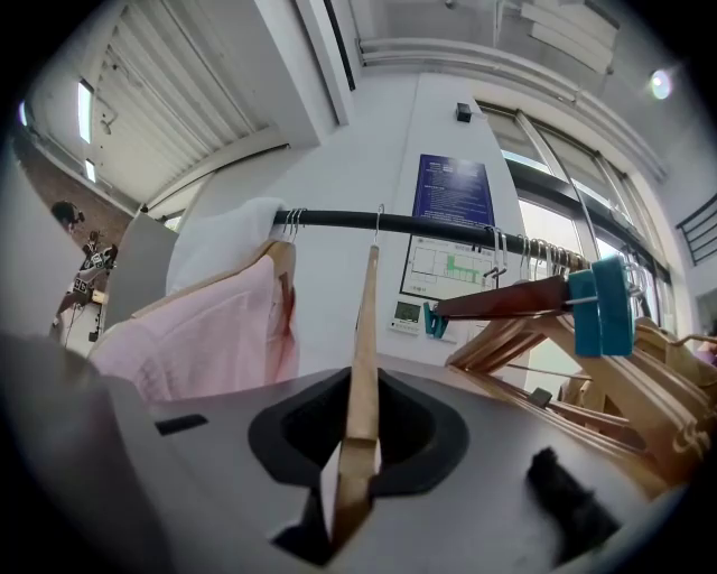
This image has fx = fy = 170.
Looking through the camera, point 412,160 is about 0.677 m away.
Measured from the camera, point 336,255 is 0.586 m away.
The distance between the lens and point 415,361 is 0.433 m.
In this image, the depth of point 417,343 is roughly 0.439 m.
